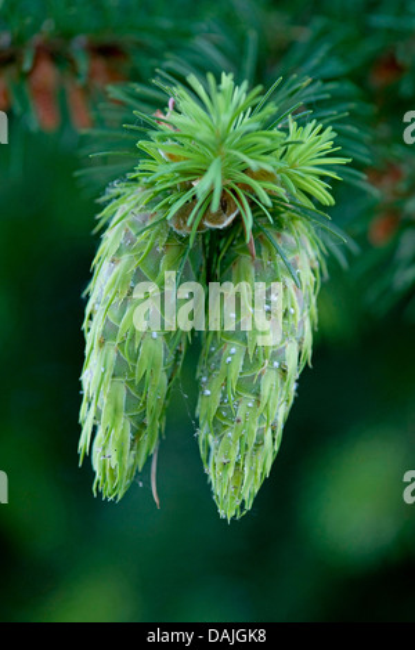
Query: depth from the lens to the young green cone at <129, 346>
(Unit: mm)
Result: Somewhere near 188 mm.
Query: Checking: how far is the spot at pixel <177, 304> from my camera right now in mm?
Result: Roughly 188 mm from the viewpoint.
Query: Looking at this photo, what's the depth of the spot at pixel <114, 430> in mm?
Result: Approximately 189 mm.
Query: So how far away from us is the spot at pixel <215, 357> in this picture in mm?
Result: Maybe 194 mm.
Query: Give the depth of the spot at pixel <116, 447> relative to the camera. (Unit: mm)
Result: It's about 190 mm away.
